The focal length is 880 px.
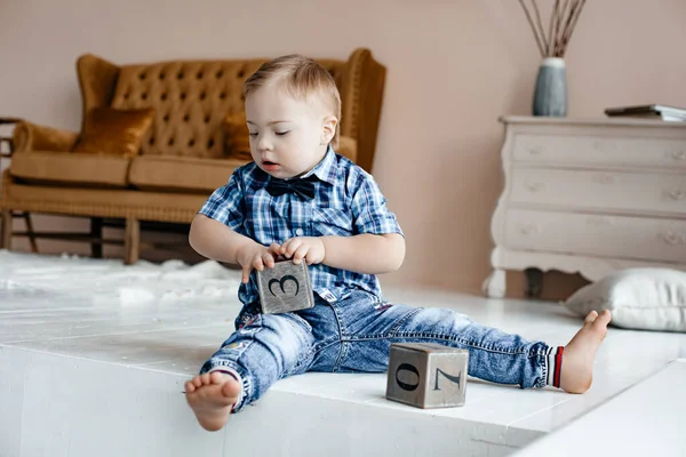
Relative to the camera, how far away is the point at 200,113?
4.86 metres

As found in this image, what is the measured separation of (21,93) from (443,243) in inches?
118

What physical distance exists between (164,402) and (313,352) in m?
0.25

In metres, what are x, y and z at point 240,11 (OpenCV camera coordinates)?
(-0.58, -1.23, 5.02)

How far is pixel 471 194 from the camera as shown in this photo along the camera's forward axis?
4.39m

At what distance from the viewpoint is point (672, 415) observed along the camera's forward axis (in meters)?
1.26

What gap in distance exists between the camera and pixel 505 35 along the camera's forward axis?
14.0 feet

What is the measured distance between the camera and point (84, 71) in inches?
199

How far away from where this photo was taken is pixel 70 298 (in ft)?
8.41

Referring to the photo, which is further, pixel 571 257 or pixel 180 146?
pixel 180 146

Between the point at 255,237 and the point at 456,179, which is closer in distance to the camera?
the point at 255,237

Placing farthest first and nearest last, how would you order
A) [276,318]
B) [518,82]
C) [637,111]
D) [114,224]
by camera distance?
[114,224]
[518,82]
[637,111]
[276,318]

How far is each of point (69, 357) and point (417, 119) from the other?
325 cm

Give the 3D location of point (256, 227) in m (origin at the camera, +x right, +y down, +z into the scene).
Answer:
(-0.15, 0.00, 1.51)

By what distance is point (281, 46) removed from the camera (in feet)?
16.1

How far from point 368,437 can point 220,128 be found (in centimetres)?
372

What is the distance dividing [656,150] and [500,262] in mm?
777

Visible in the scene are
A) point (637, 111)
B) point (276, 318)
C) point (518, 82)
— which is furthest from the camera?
point (518, 82)

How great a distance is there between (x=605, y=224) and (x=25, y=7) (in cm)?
403

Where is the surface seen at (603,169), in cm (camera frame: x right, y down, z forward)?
(105, -24, 357)

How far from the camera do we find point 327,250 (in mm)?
1432

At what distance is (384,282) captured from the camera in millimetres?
4430
